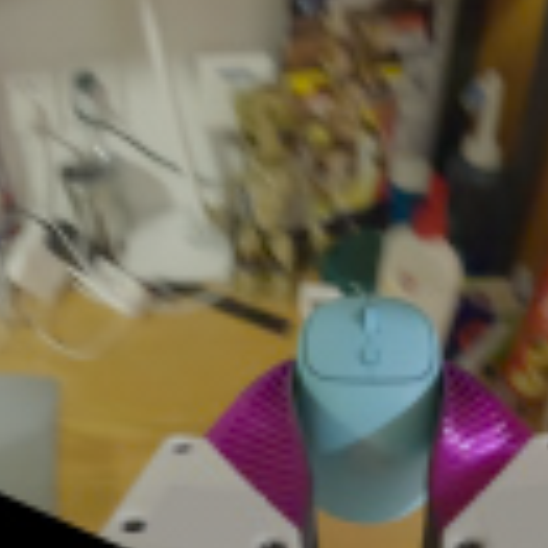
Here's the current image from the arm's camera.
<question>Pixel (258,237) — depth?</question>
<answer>I'd say 20.6 inches.</answer>
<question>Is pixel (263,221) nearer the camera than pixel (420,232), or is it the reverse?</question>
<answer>Pixel (420,232) sits closer.</answer>
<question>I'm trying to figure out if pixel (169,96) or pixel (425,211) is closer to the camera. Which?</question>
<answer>Going with pixel (425,211).</answer>
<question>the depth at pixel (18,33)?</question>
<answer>Looks like 18.2 inches.</answer>
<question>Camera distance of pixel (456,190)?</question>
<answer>About 18.5 inches from the camera.</answer>
